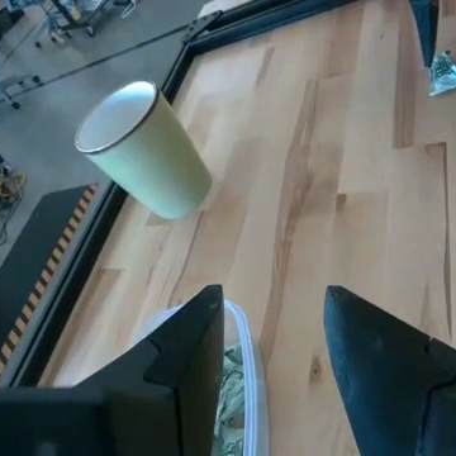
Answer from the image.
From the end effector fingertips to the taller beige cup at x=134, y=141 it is 28.9 cm.
